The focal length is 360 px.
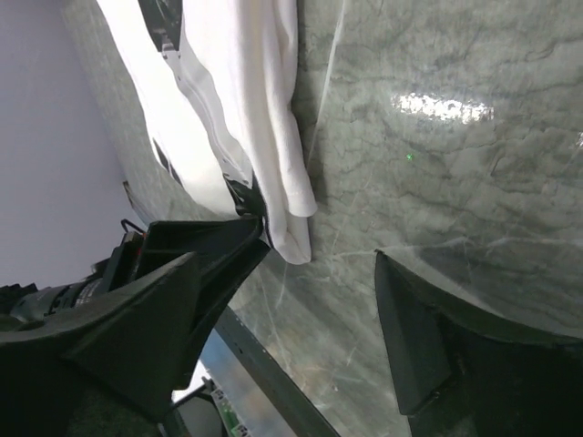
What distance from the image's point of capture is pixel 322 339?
10.54 inches

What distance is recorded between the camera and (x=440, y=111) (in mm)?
116

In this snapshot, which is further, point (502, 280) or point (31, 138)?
point (31, 138)

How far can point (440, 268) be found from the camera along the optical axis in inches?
5.68

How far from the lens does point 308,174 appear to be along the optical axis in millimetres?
194

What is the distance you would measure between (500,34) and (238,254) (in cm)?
19.7

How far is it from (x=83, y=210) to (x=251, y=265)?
717 millimetres

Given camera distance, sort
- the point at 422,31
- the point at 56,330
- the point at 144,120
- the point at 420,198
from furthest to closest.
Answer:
the point at 144,120 → the point at 420,198 → the point at 422,31 → the point at 56,330

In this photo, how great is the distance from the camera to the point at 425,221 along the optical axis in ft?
0.460

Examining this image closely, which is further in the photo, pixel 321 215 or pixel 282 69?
pixel 321 215

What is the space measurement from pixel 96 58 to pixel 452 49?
575 millimetres

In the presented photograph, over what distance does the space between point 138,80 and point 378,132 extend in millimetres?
247

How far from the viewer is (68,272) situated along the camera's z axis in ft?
2.747

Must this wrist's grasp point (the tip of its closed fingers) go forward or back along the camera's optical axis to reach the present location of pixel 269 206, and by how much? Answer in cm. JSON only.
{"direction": "forward", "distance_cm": 4.6}

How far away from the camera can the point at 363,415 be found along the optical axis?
0.871ft

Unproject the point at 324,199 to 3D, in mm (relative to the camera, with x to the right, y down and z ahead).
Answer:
(14, -9, 191)

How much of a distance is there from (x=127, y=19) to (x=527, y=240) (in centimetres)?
28.8

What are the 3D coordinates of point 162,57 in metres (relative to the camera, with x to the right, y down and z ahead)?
(-0.091, -0.107, 0.238)

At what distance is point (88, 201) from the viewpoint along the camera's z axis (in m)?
0.807

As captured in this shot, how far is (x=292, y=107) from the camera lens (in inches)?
7.14

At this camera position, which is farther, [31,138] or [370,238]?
[31,138]

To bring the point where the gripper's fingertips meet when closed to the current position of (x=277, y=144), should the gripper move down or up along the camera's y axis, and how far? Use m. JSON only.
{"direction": "up", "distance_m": 0.054}

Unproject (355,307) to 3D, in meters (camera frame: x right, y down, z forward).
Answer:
(0.034, 0.053, 0.211)

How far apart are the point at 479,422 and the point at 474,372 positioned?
12 millimetres

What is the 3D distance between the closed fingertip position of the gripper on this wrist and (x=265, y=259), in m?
0.152

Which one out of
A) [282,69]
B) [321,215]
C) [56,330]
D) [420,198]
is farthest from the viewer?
[321,215]

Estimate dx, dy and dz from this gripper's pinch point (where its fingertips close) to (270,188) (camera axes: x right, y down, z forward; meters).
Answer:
(-0.010, -0.033, 0.040)
